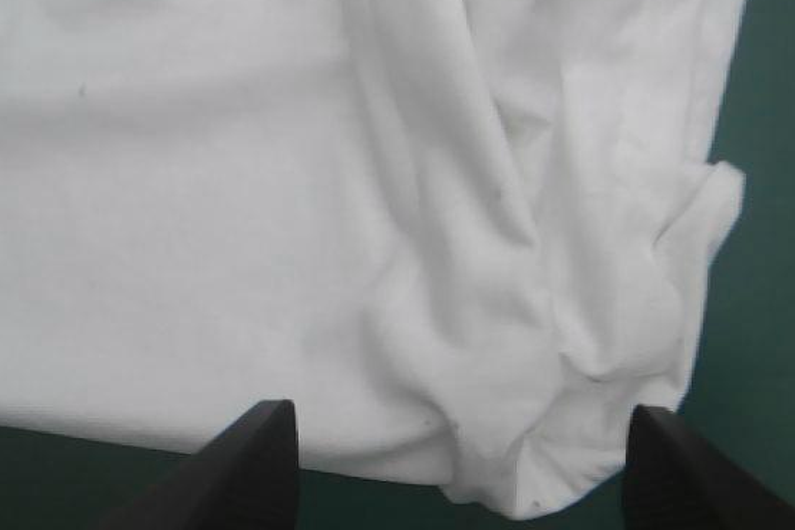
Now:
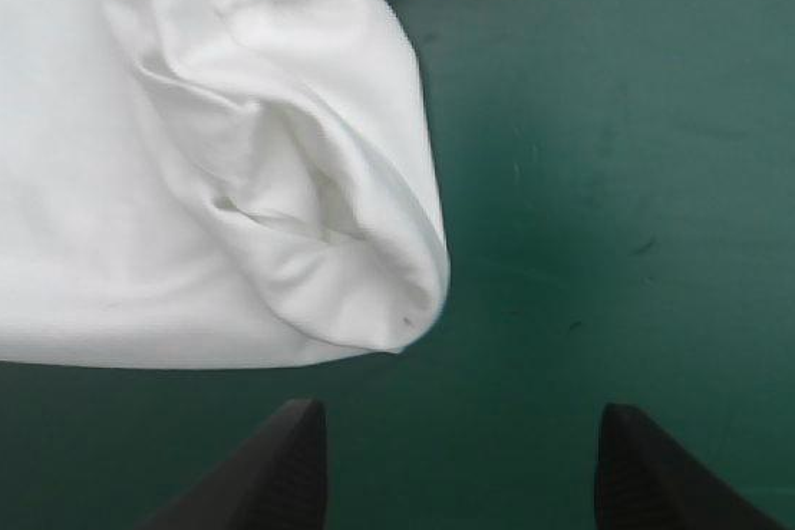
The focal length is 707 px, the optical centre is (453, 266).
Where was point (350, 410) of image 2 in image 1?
[437, 506]
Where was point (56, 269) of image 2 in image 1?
[222, 374]
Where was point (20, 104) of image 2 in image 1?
[212, 251]
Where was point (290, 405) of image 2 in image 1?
on the gripper
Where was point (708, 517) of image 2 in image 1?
on the gripper
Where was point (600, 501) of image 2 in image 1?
on the gripper
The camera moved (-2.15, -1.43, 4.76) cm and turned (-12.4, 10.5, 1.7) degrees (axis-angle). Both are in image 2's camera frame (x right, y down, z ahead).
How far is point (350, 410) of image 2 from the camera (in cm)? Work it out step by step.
In image 1: (437, 506)
Lens distortion: small
Corrected for the turn = (437, 506) rotated by (12.4, -10.5, -1.7) degrees = (314, 350)
Parallax in y = 350 - 410 = -60 px
Pixels from centre = 350 - 266 = 84 px
Depth = (focal length * move down - pixels from centre * move ahead) / parallax = (707 * (-1.43) - 84 * 4.76) / (-60) = (-1011.01 - 399.84) / (-60) = -1410.85 / (-60) = 23.5 cm
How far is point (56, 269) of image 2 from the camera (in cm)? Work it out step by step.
In image 1: (222, 374)
Lens distortion: small
Corrected for the turn = (222, 374) rotated by (12.4, -10.5, -1.7) degrees = (72, 231)
Parallax in y = 231 - 269 = -38 px
Pixels from centre = 231 - 266 = -35 px
Depth = (focal length * move down - pixels from centre * move ahead) / parallax = (707 * (-1.43) - (-35) * 4.76) / (-38) = (-1011.01 - (-166.6)) / (-38) = -844.41 / (-38) = 22.2 cm
